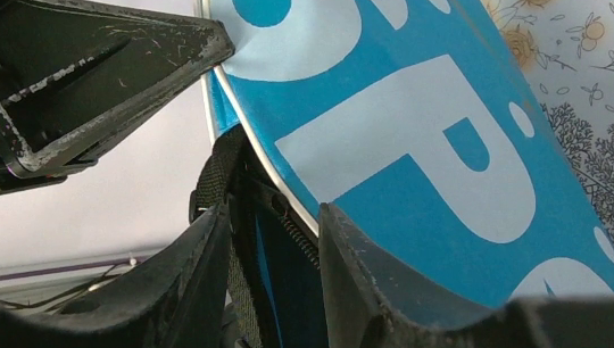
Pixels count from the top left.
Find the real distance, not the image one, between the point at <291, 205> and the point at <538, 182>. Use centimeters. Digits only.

11.8

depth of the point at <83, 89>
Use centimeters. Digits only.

17.2

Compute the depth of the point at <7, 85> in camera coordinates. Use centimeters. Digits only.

16.4

